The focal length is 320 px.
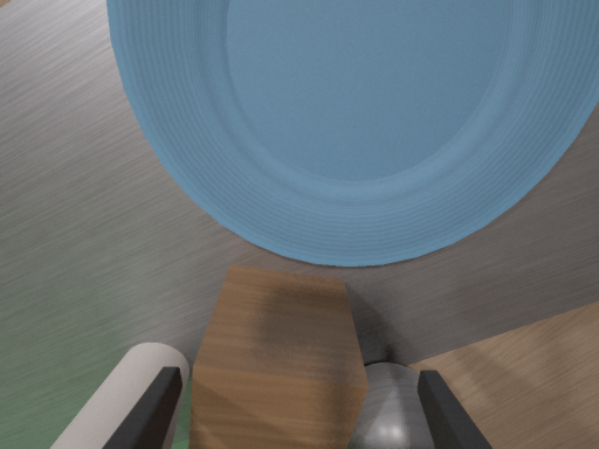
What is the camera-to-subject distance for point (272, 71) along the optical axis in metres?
0.16

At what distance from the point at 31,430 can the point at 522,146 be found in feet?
1.33

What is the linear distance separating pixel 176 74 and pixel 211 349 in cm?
12.5

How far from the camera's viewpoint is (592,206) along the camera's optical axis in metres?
0.19

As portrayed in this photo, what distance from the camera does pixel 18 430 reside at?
10.41 inches

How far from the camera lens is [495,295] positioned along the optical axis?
0.21m

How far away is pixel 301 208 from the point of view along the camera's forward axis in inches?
6.98

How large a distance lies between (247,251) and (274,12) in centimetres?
12.7

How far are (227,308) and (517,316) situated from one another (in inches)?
7.73

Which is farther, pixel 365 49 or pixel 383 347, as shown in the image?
pixel 383 347

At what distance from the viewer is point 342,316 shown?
0.574 feet

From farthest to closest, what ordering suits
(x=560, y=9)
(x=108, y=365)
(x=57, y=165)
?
(x=108, y=365), (x=57, y=165), (x=560, y=9)

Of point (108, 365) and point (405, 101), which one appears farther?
point (108, 365)

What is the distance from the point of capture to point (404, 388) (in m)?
0.19

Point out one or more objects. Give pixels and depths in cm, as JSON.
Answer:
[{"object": "plate", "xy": [357, 112], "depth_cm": 16.4}, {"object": "cup", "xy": [123, 396], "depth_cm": 18.3}, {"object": "ball", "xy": [391, 412], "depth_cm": 18.3}, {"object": "block", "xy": [277, 365], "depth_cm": 13.7}]

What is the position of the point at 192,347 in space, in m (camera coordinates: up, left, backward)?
(-0.088, 0.077, -0.230)

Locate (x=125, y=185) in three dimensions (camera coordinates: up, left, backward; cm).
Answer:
(2.2, 9.8, -18.2)

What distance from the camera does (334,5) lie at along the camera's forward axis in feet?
0.48
